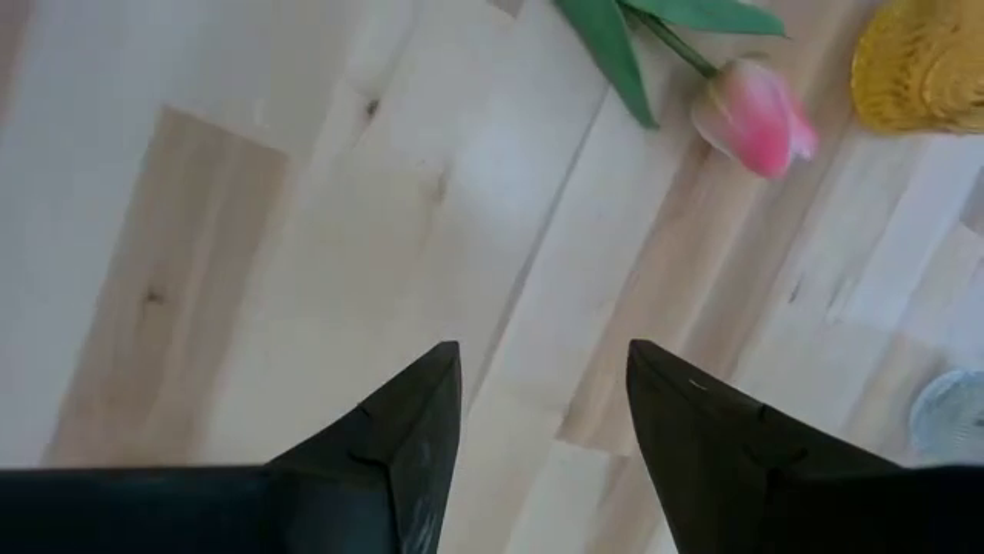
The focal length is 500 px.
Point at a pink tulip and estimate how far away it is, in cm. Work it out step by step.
Position in the image: (749, 120)
Edge pixels: (714, 78), (793, 157)
Span in pixels = √((793 - 714)² + (157 - 78)²) = 112 px
Real span ≈ 4.0 cm
Depth = focal length × real span / span in pixels = 500 × 4.0 / 112 = 17.9 cm
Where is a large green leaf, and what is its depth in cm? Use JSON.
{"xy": [589, 25], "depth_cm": 17.6}
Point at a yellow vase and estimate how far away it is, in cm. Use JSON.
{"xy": [917, 68], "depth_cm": 19.8}
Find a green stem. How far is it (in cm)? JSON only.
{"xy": [678, 45], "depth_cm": 18.7}
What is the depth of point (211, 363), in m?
0.17
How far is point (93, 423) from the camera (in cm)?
16.0
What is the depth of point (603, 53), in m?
0.18
